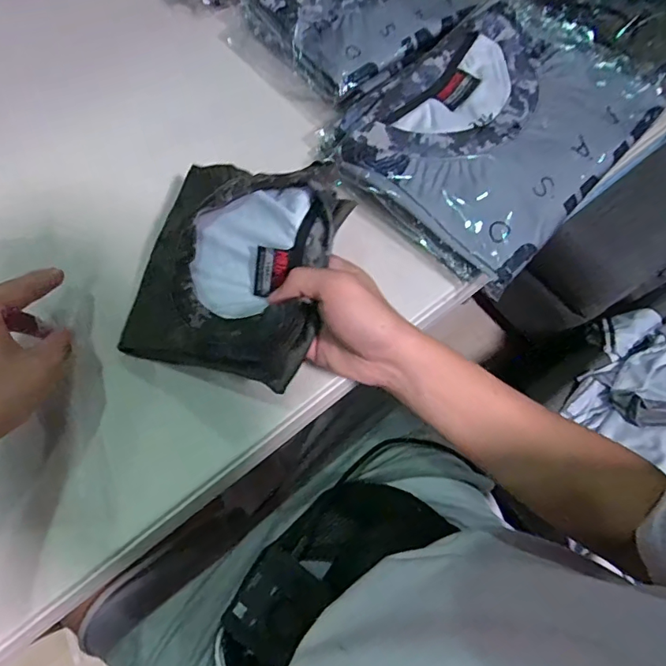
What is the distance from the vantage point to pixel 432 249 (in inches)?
17.50

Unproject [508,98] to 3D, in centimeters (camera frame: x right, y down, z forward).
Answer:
(16.0, -21.4, 45.6)

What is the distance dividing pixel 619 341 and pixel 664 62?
56.4 cm

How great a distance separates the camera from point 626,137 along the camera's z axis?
0.448 m

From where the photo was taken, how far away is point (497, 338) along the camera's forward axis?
1.250 meters

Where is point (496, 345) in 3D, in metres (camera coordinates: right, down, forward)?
(0.413, 0.031, 1.261)

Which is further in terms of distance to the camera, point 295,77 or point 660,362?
point 660,362

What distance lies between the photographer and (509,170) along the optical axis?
426mm

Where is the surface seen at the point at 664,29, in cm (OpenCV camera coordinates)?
(30.4, -27.9, 46.5)

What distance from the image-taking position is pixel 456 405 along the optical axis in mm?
359

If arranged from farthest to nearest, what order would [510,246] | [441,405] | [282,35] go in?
[282,35], [510,246], [441,405]

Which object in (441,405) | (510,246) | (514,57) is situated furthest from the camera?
(514,57)

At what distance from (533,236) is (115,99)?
43.5cm

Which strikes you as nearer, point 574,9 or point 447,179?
point 447,179

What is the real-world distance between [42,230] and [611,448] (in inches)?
20.43

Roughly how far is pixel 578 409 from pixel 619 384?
80 mm

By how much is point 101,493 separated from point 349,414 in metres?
0.315

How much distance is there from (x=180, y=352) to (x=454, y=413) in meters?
0.206

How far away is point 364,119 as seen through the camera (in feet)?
1.533

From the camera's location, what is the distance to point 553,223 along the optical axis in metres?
0.432

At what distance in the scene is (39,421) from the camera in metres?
0.387

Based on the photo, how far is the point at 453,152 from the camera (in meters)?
0.439
